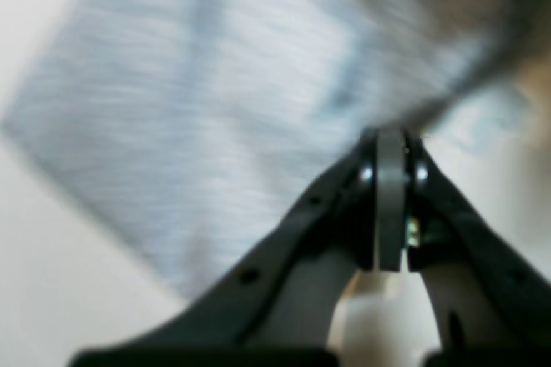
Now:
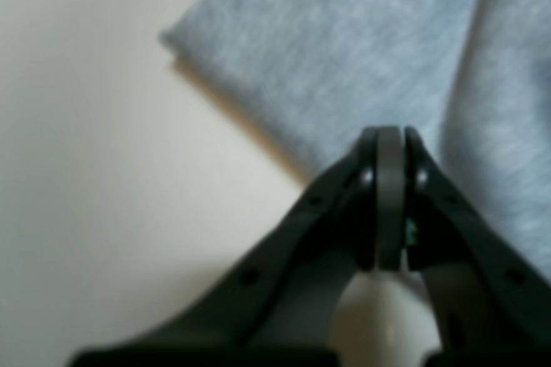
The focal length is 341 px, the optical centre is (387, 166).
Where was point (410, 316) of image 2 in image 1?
hidden
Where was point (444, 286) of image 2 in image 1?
on the gripper
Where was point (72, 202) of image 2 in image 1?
out of view
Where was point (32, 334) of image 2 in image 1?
out of view
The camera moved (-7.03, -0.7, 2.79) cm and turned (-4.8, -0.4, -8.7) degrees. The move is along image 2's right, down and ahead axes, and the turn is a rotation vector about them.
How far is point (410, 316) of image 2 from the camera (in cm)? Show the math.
Same point in image 1: hidden, so can't triangulate
Depth by eye ≈ 14.8 cm
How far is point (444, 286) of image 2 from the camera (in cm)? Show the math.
Same point in image 1: it moves with the camera, so can't triangulate
Depth by eye ≈ 8.2 cm
